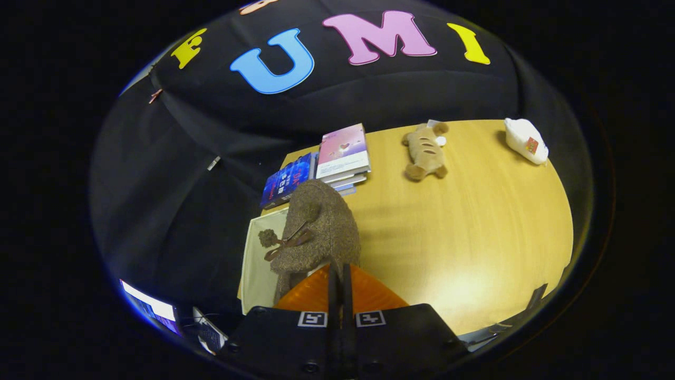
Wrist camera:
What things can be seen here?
Table, books, fuzzy brown item, tan plush toy, white item, pale box, letters, gripper
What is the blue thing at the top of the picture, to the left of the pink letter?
It is a blue letter U.
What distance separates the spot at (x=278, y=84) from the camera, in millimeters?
around 523 mm
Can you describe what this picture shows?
A fisheye view from a gripper shows a light wooden table with books and soft items on it, in front of a black cloth backdrop with colourful letters.
